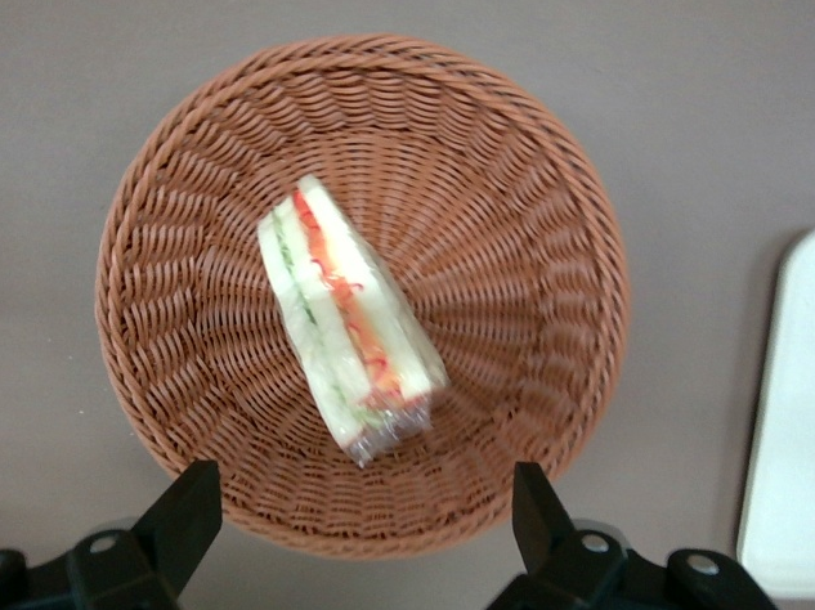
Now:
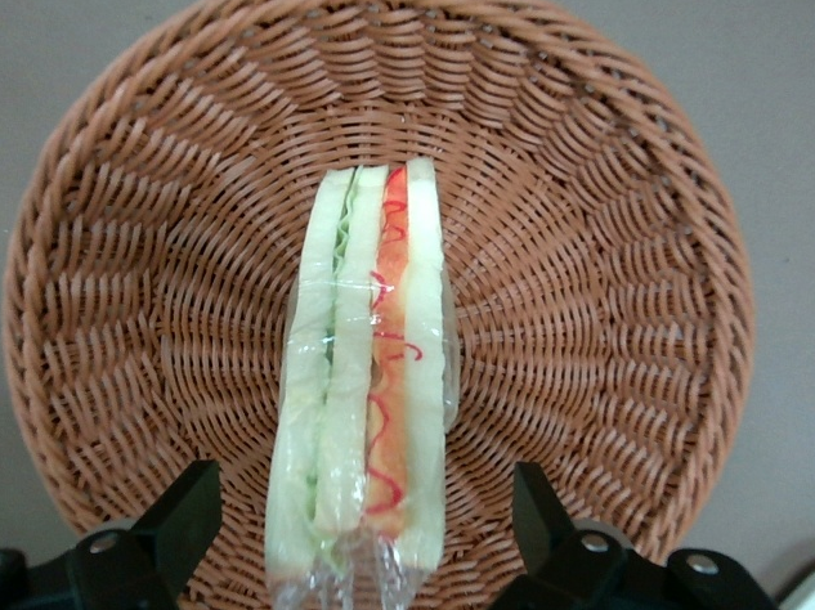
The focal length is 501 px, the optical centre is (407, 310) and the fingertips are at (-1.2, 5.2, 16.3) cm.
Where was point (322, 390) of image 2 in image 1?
[317, 340]
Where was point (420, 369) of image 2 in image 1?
[365, 295]
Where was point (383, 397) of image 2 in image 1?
[352, 322]
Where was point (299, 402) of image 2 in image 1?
[306, 352]
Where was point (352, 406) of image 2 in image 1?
[338, 336]
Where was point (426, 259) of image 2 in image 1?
[339, 233]
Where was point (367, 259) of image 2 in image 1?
[304, 254]
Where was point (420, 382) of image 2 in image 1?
[369, 302]
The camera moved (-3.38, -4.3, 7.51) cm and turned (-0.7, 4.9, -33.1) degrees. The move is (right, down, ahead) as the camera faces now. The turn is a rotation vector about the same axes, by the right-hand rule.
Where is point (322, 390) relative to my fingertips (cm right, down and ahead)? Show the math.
Same point in image 1: (317, 340)
Lens distortion: small
With the camera's turn undone = (317, 340) rotated by (0.7, -4.9, 33.1) degrees = (274, 267)
Disparity in y = 267 - 390 = -123 px
Pixels from centre = 267 - 310 = -43 px
Depth = (focal length * move down - pixels from centre * move ahead) / disparity = (501 * (-4.3) - (-43) * 7.51) / (-123) = (-2154.3 - (-322.93)) / (-123) = -1831.37 / (-123) = 14.9 cm
Right of the camera = (x - centre x) * depth / focal length = (322 - 407) * 14.9 / 501 = -2.5 cm
Down from the camera = (y - centre y) * depth / focal length = (390 - 310) * 14.9 / 501 = 2.4 cm
Offset = (right, down, depth) - fingertips = (-2.5, 2.4, 14.9) - (-1.2, 5.2, 16.3) = (-1.3, -2.8, -1.4) cm
Between the fingers? no
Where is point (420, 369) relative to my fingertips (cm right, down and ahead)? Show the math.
Same point in image 1: (365, 295)
Lens distortion: small
With the camera's turn undone = (365, 295) rotated by (0.7, -4.9, 33.1) degrees = (341, 256)
Disparity in y = 256 - 369 = -113 px
Pixels from centre = 256 - 310 = -54 px
Depth = (focal length * move down - pixels from centre * move ahead) / disparity = (501 * (-4.3) - (-54) * 7.51) / (-113) = (-2154.3 - (-405.54)) / (-113) = -1748.76 / (-113) = 15.5 cm
Right of the camera = (x - centre x) * depth / focal length = (420 - 407) * 15.5 / 501 = 0.4 cm
Down from the camera = (y - centre y) * depth / focal length = (369 - 310) * 15.5 / 501 = 1.8 cm
Offset = (right, down, depth) - fingertips = (0.4, 1.8, 15.5) - (-1.2, 5.2, 16.3) = (1.6, -3.4, -0.8) cm
Between the fingers? no
